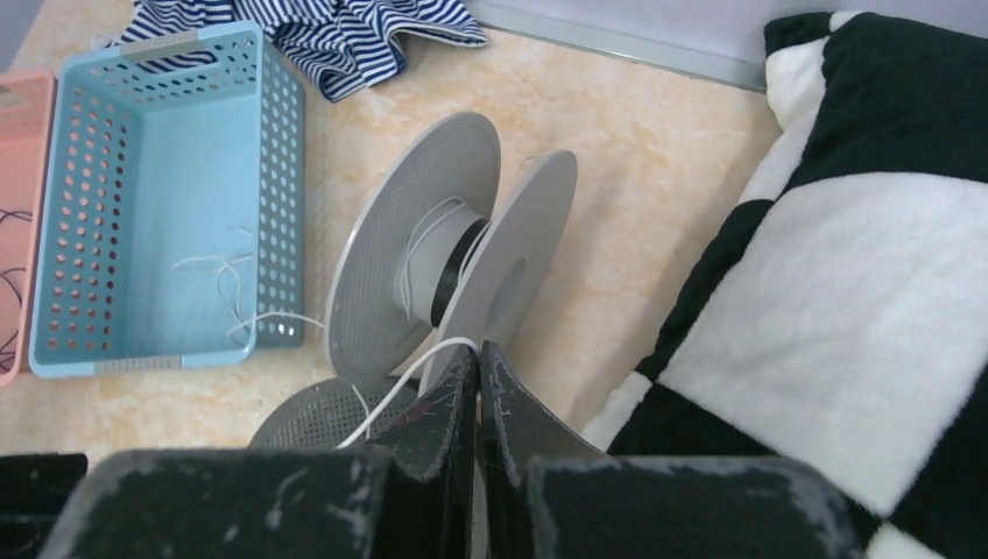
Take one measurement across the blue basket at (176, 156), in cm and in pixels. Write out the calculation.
Actual size ≈ 22.0 cm
Edge pixels: (46, 198), (302, 201)
Apparent size = √((302 - 46)² + (201 - 198)²) = 256 px
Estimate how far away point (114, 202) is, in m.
0.499
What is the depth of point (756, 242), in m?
0.318
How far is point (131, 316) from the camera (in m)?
0.499
